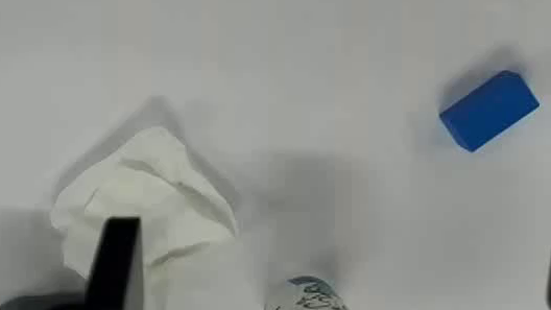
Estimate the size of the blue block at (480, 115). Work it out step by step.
True span ≈ 6.4 cm
Opposite edges: (451, 135), (525, 85)
Span in the image = √((525 − 451)² + (135 − 85)²) = 89 px
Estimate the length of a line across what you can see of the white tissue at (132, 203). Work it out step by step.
True span ≈ 12.7 cm
Opposite edges: (59, 230), (205, 178)
Span in the image = √((205 − 59)² + (230 − 178)²) = 155 px
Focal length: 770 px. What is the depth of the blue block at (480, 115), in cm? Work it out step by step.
Depth = focal length × true span ÷ span in the image = 770 × 6.4 ÷ 89 = 55.4 cm
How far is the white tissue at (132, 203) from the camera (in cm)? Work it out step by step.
Depth = focal length × true span ÷ span in the image = 770 × 12.7 ÷ 155 = 63.1 cm
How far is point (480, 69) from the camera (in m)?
0.587
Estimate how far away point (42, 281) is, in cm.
63.3
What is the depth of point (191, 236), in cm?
61.6
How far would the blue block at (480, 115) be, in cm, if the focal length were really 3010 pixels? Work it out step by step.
Depth = focal length × true span ÷ span in the image = 3010 × 6.4 ÷ 89 = 216.4 cm
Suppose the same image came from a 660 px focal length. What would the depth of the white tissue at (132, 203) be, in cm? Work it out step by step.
Depth = focal length × true span ÷ span in the image = 660 × 12.7 ÷ 155 = 54.1 cm
